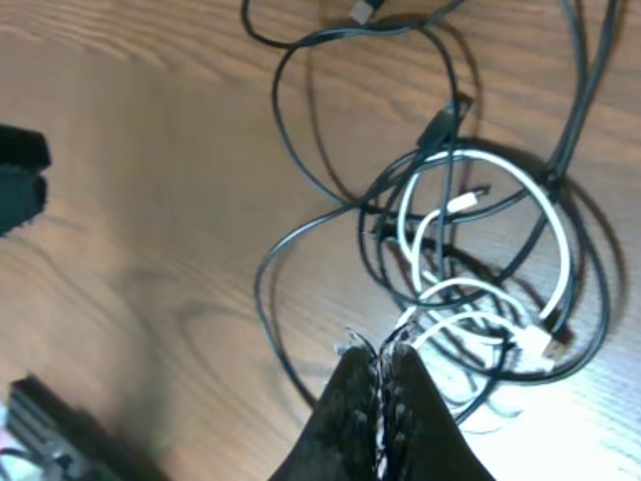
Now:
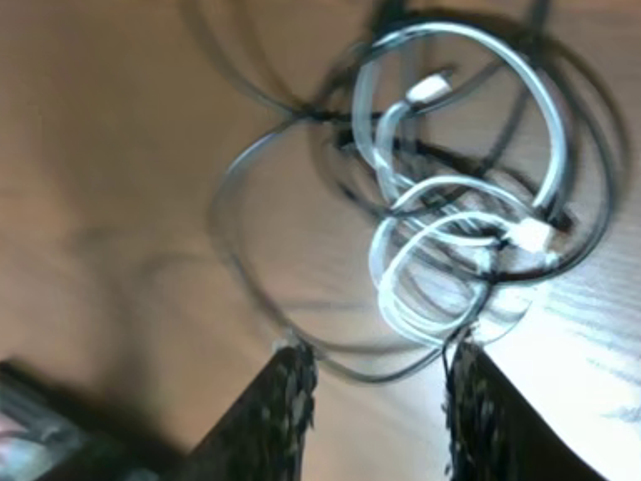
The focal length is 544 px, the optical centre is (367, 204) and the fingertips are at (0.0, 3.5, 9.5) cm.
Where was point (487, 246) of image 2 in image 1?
[495, 345]
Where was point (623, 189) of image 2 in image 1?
[617, 314]
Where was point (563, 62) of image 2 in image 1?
[577, 201]
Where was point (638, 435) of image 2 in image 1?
out of view
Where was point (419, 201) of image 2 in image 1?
[442, 296]
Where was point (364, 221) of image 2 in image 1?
[390, 306]
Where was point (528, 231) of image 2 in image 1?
[532, 338]
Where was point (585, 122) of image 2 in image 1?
[590, 253]
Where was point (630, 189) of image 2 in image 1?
[623, 315]
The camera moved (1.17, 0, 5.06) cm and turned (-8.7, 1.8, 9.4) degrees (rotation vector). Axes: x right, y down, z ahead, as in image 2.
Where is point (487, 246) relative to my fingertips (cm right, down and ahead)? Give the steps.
Same point in image 1: (495, 345)
Lens distortion: small
Corrected for the turn = (495, 345) rotated by (8.7, -1.8, -9.4) degrees = (488, 239)
Shift in y = 239 - 246 = -7 px, too small to triangulate
Depth: about 29.6 cm
Right of the camera = (x - centre x) * depth / focal length = (487 - 367) * 29.6 / 544 = 6.5 cm
Down from the camera = (y - centre y) * depth / focal length = (246 - 204) * 29.6 / 544 = 2.3 cm
Offset = (right, down, depth) - fingertips = (6.5, 2.3, 29.6) - (0.0, 3.5, 9.5) = (6.5, -1.2, 20.1) cm
Between the fingers? no
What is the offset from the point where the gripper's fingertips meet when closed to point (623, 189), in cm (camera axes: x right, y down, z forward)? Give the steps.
Same point in image 1: (617, 314)
Lens distortion: small
Corrected for the turn = (617, 314) rotated by (8.7, -1.8, -9.4) degrees = (601, 190)
Shift in x = 601 - 623 = -22 px
Pixels from centre = 601 - 367 = 234 px
Depth = (focal length * move right - pixels from centre * move ahead) / shift = (544 * 1.17 - 234 * 5.06) / (-22) = (636.48 - 1184.04) / (-22) = -547.56 / (-22) = 24.9 cm
Right of the camera = (x - centre x) * depth / focal length = (623 - 367) * 24.9 / 544 = 11.7 cm
Down from the camera = (y - centre y) * depth / focal length = (189 - 204) * 24.9 / 544 = -0.7 cm
Offset = (right, down, depth) - fingertips = (11.7, -0.7, 24.9) - (0.0, 3.5, 9.5) = (11.7, -4.2, 15.4) cm
Between the fingers? no
